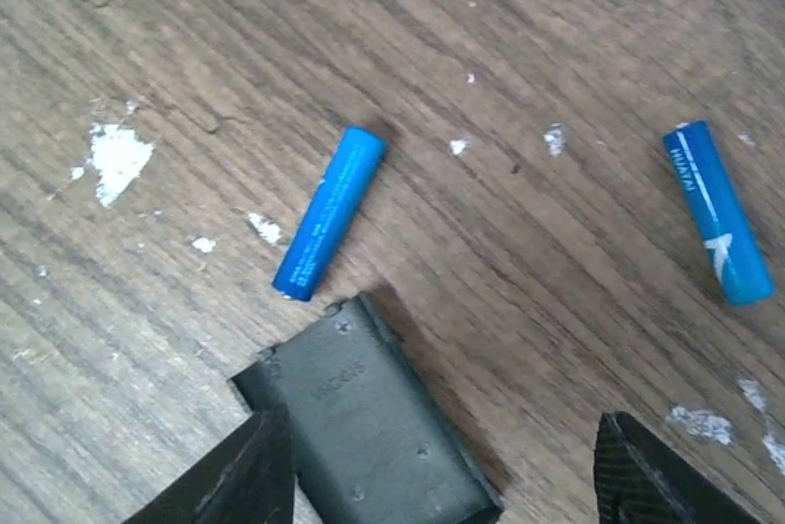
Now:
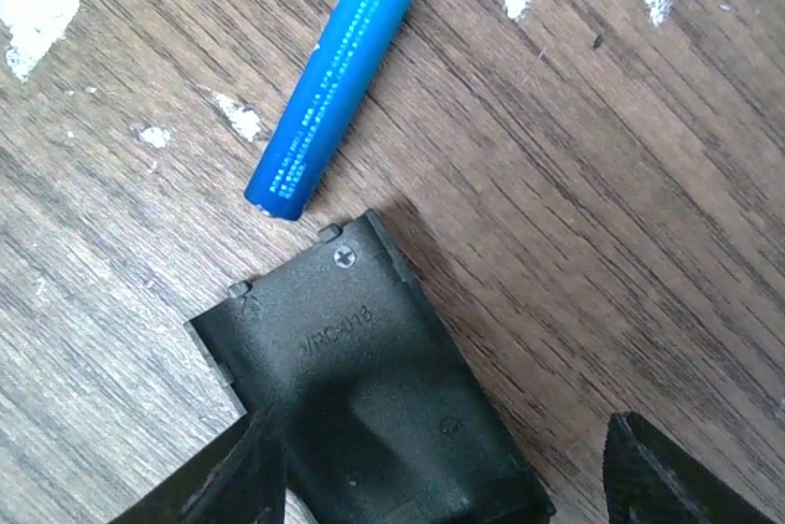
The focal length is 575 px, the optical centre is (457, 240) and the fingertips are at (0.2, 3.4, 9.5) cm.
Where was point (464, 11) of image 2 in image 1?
[423, 150]
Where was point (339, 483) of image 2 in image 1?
[344, 499]
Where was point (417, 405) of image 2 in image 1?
[400, 435]
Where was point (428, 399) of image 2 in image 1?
[408, 430]
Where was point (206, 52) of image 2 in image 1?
[241, 184]
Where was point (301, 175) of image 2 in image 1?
[312, 269]
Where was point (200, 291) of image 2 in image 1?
[236, 357]
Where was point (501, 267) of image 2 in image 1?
[457, 329]
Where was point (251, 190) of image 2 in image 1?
[277, 281]
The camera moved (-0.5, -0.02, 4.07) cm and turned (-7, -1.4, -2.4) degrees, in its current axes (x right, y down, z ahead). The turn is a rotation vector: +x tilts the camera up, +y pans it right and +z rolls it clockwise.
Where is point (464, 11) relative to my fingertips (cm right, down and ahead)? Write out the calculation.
Same point in image 1: (423, 150)
Lens distortion: small
Without the rotation = (423, 150) rotated by (7, 1.4, 2.4) degrees = (442, 75)
Shift in y = 75 - 11 = 64 px
Pixels from centre = 75 - 240 = -165 px
Depth = (focal length · move down - pixels from centre · move ahead) / shift = (575 · (-0.02) - (-165) · 4.07) / 64 = (-11.5 - (-671.55)) / 64 = 660.05 / 64 = 10.3 cm
Right of the camera = (x - centre x) · depth / focal length = (464 - 457) · 10.3 / 575 = 0.1 cm
Down from the camera = (y - centre y) · depth / focal length = (11 - 240) · 10.3 / 575 = -4.1 cm
From the fingertips = (right, down, depth) - fingertips = (0.1, -4.1, 10.3) - (0.2, 3.4, 9.5) = (-0.1, -7.5, 0.8) cm
Between the fingers? no
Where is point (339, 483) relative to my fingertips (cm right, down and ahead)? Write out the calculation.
Same point in image 1: (344, 499)
Lens distortion: small
Without the rotation = (344, 499) rotated by (7, 1.4, 2.4) degrees = (354, 413)
Shift in y = 413 - 483 = -70 px
Pixels from centre = 413 - 240 = 173 px
Depth = (focal length · move down - pixels from centre · move ahead) / shift = (575 · (-0.02) - 173 · 4.07) / (-70) = (-11.5 - 704.11) / (-70) = -715.61 / (-70) = 10.2 cm
Right of the camera = (x - centre x) · depth / focal length = (339 - 457) · 10.2 / 575 = -2.1 cm
Down from the camera = (y - centre y) · depth / focal length = (483 - 240) · 10.2 / 575 = 4.3 cm
From the fingertips = (right, down, depth) - fingertips = (-2.1, 4.3, 10.2) - (0.2, 3.4, 9.5) = (-2.3, 0.9, 0.7) cm
Between the fingers? maybe
